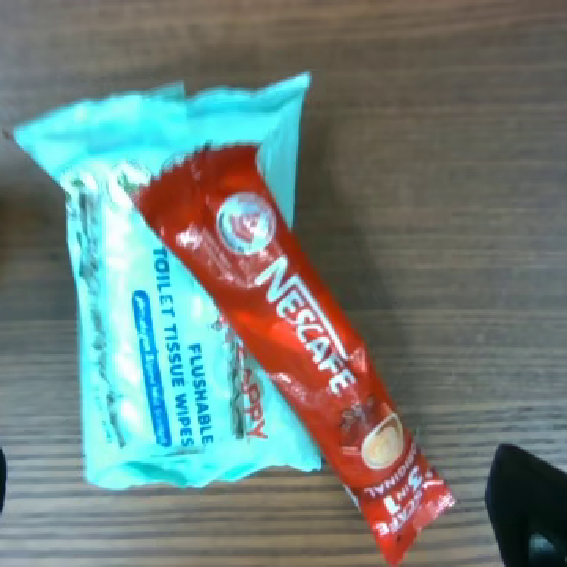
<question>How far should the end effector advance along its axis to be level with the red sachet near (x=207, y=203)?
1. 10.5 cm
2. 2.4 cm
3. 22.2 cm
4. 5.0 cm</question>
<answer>4</answer>
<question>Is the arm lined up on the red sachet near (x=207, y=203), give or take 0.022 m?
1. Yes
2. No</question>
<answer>2</answer>
